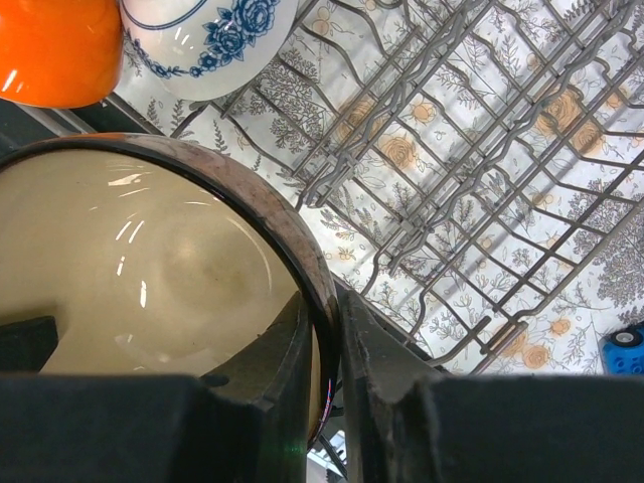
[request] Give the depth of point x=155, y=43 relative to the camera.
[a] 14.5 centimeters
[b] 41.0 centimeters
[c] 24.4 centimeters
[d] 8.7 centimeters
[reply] c
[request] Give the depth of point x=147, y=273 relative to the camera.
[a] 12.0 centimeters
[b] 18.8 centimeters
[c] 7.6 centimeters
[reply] b
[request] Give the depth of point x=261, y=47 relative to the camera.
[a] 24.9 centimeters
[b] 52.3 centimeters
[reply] a
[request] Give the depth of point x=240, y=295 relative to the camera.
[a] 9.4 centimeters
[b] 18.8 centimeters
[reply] b
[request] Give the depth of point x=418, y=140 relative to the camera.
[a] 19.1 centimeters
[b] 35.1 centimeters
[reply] b
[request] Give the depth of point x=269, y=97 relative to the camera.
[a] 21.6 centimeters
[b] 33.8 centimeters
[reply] b
